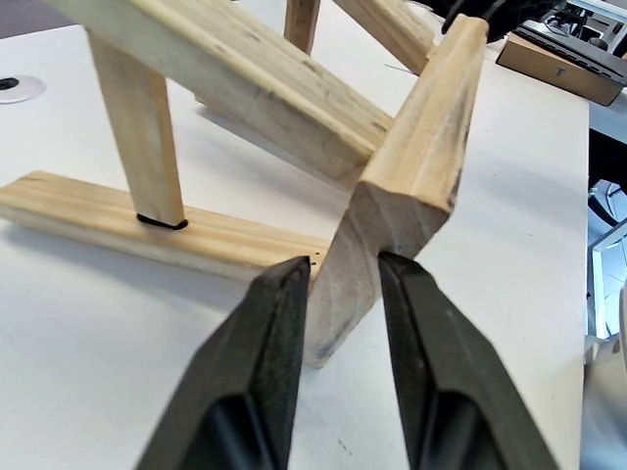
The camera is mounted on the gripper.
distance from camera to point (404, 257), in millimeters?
93 millimeters or so.
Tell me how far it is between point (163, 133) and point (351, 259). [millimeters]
Roughly 106 millimeters in a straight line.
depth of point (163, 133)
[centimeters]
It's roughly 13.5 centimeters from the lens.
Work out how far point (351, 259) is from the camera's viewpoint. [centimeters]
Depth: 10.2 centimeters.
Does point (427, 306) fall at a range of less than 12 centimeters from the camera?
yes
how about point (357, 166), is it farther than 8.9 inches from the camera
no
